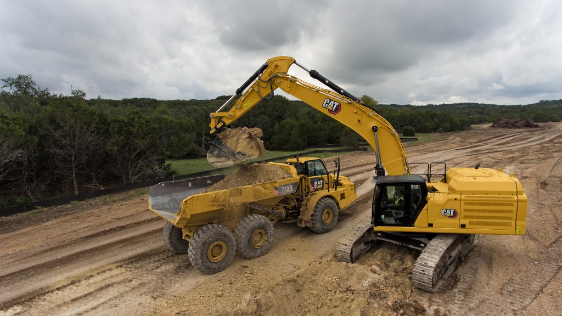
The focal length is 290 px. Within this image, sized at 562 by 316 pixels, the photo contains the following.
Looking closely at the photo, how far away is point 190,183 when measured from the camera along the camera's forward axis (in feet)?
27.8

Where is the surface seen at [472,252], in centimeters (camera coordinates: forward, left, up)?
(693, -456, -225)

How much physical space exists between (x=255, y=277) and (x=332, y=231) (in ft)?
10.2

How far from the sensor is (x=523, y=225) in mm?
5855

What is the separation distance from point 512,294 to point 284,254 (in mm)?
4571

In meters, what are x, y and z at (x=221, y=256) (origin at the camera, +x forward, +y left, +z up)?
(6.52, 1.33, -2.21)

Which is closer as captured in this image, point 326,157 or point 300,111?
point 326,157

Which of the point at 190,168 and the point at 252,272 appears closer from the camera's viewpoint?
the point at 252,272

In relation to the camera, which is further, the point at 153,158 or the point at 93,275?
the point at 153,158

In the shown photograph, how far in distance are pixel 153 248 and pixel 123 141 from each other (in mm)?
10158

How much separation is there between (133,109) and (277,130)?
2094cm

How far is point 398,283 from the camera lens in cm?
566

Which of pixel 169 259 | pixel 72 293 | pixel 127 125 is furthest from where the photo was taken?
pixel 127 125

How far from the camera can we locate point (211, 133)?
7.83 m

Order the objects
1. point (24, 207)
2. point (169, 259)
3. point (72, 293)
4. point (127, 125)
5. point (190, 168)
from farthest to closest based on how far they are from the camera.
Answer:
point (190, 168) > point (127, 125) > point (24, 207) > point (169, 259) > point (72, 293)

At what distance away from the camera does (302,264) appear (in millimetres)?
6727

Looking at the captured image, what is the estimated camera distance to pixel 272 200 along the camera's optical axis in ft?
25.0

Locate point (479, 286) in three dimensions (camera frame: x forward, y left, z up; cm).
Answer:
(561, -382, -248)

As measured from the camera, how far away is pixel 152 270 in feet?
22.2

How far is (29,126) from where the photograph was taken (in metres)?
13.1

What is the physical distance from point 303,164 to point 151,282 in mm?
4852

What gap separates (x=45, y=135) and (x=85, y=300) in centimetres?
1160

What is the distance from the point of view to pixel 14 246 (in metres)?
8.48
